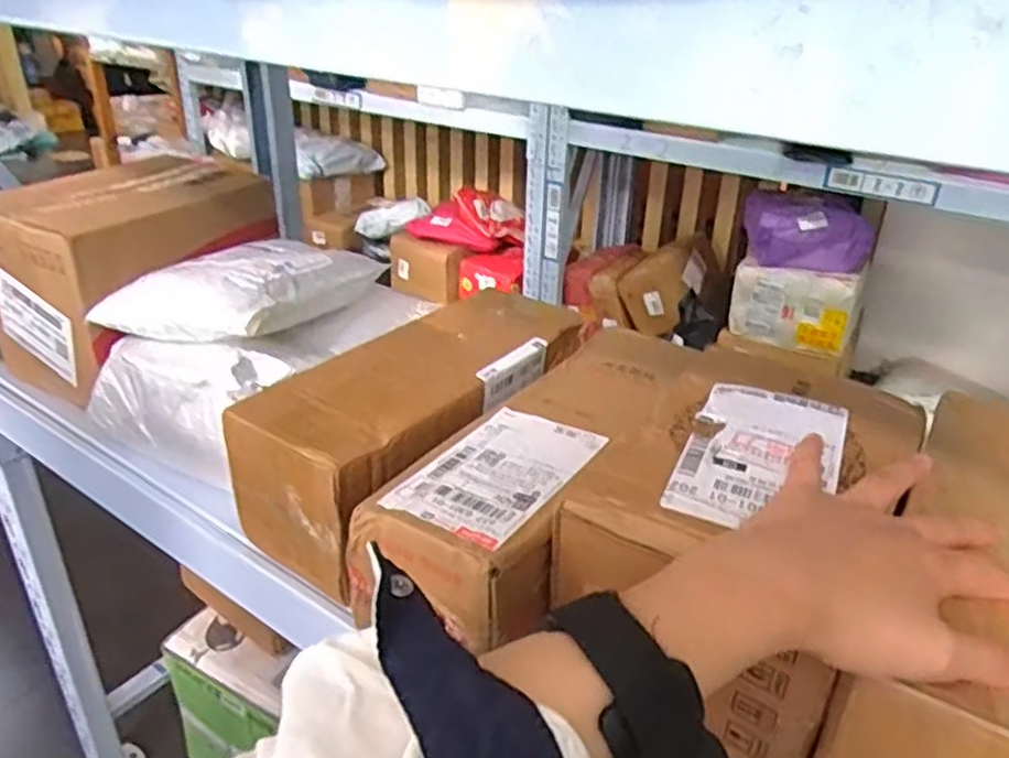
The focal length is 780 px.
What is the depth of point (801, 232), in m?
1.67
